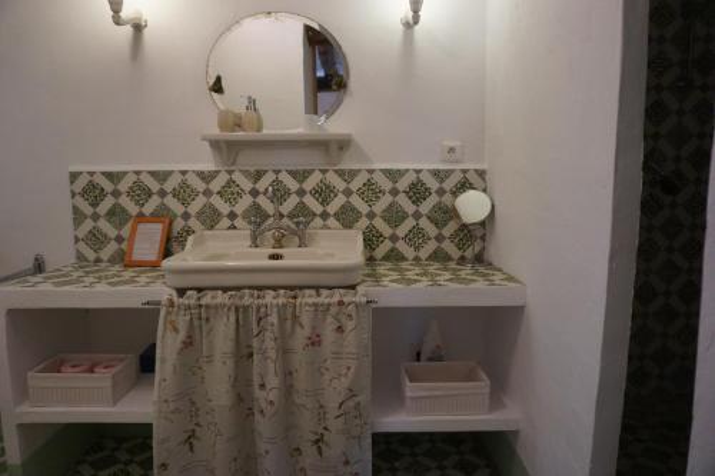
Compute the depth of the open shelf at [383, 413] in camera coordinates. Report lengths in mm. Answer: 1449 millimeters
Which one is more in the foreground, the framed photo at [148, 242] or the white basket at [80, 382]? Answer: the white basket
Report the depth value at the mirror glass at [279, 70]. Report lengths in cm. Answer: 165 centimeters
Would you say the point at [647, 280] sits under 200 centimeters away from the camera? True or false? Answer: true
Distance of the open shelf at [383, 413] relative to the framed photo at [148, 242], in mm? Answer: 931 millimeters
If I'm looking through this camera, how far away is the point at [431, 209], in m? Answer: 1.70 meters
